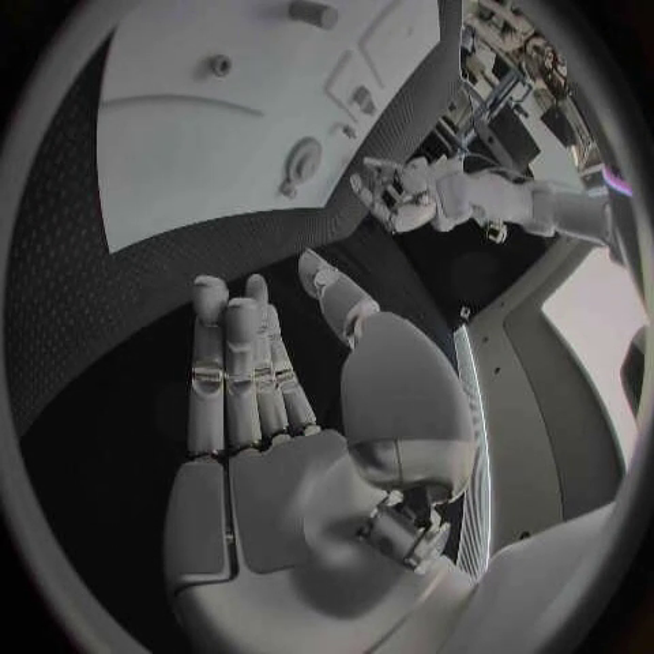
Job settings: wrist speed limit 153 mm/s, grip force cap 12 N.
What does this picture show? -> A fisheye view of a robot hand with its fingers extended, with a second robotic arm and hand, a pale panel holding a few small parts, and a cluttered workspace in the background.
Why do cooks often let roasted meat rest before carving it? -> Resting helps the meat hold on to its juices when it is cut.
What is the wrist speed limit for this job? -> 153 mm/s
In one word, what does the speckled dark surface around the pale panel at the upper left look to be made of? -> Fabric
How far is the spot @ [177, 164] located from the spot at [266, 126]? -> Roughly 9.5 centimetres in a straight line.
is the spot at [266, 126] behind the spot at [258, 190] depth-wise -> Nope
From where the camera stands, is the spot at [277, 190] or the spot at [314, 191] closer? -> That's the spot at [277, 190].
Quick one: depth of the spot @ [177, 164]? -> Maybe 10.6 centimetres.
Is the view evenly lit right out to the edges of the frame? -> No, the corners fade to black around the round fisheye view.
